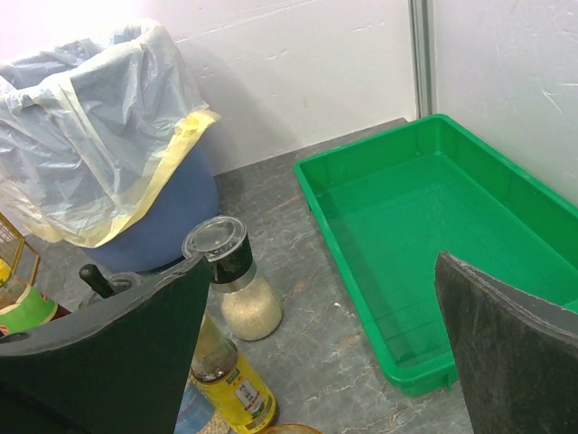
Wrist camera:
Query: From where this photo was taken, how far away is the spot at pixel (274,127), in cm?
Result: roughly 71.5 cm
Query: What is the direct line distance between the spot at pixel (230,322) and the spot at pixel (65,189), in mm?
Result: roughly 225 mm
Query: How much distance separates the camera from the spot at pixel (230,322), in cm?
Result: roughly 42.1 cm
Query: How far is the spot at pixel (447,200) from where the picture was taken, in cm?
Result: roughly 51.3 cm
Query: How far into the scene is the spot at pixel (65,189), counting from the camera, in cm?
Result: roughly 43.5 cm
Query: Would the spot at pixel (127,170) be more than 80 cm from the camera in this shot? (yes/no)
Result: no
